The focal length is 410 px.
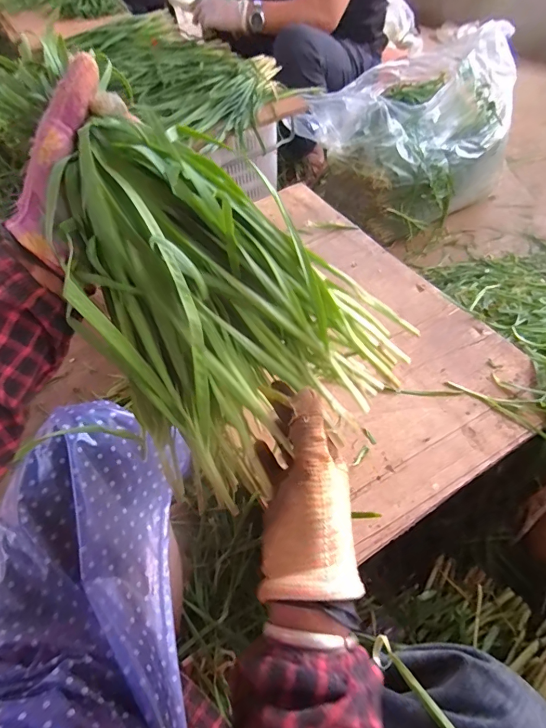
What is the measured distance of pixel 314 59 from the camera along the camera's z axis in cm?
114.3

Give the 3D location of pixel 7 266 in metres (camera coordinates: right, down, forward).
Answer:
(-0.169, -0.062, 0.264)

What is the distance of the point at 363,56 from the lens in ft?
4.284

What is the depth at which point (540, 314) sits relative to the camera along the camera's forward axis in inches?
31.47

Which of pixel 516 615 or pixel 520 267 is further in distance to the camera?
pixel 520 267

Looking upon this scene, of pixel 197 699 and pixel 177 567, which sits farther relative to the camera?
pixel 177 567

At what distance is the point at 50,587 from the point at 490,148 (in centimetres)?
133.1

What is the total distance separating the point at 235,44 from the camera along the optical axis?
1.217 metres

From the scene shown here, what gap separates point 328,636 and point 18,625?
28.6 centimetres

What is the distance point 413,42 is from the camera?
7.028 ft

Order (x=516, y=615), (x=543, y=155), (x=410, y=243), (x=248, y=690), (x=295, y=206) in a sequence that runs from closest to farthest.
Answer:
(x=248, y=690)
(x=516, y=615)
(x=295, y=206)
(x=410, y=243)
(x=543, y=155)

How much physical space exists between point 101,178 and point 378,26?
1.469 meters

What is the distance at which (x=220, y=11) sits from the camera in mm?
1146

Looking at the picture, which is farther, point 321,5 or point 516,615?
point 321,5

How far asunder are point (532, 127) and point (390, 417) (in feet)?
5.637

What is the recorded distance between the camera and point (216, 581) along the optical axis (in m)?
0.596

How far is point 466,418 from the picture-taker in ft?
1.915

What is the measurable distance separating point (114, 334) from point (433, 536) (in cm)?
66.8

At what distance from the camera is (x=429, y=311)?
714 mm

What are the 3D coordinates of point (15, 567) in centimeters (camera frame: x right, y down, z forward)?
(-23.6, 18.6, 38.0)

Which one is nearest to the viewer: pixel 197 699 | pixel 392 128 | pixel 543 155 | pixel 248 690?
pixel 248 690

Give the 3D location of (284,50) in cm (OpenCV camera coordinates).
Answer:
(3.3, -87.8, 116.0)

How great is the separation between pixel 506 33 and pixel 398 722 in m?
1.468
